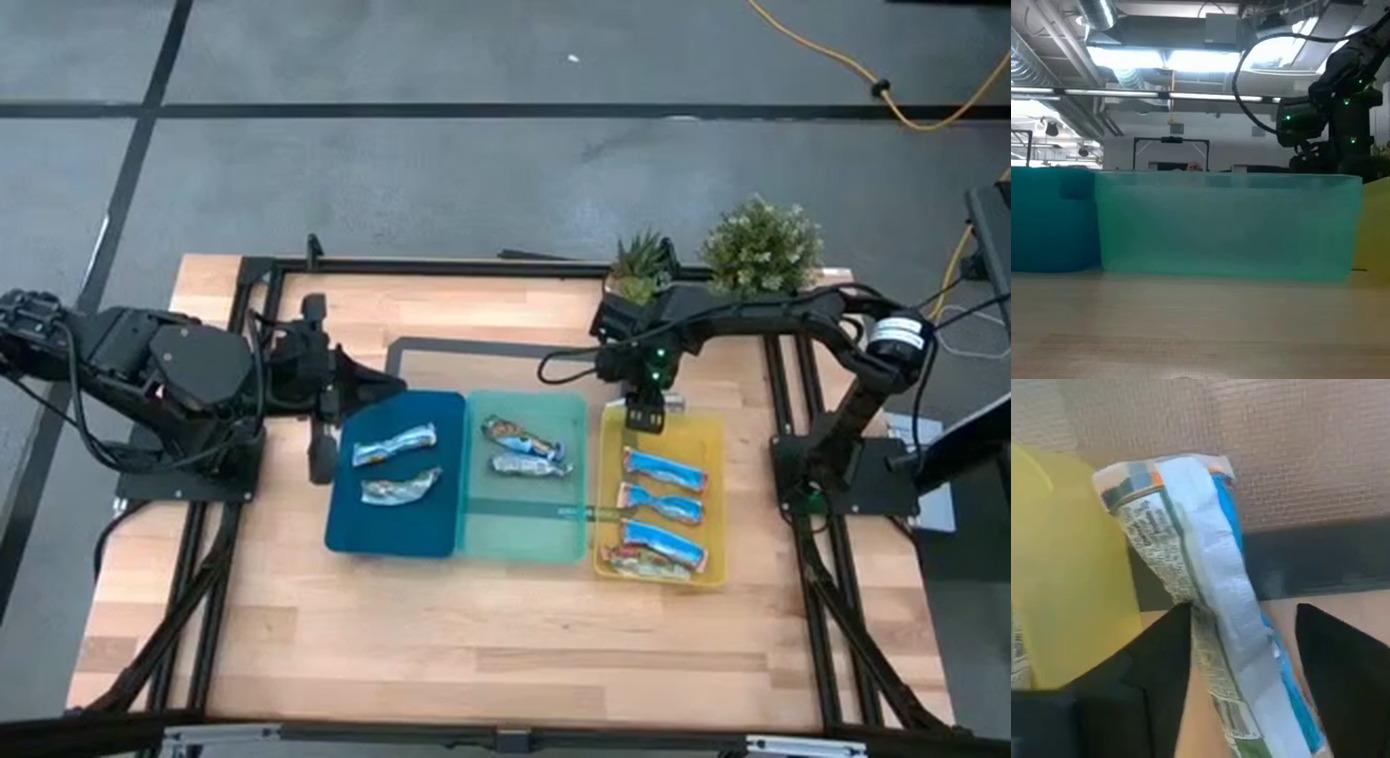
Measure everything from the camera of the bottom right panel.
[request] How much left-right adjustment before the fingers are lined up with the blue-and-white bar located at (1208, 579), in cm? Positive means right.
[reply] -1.0
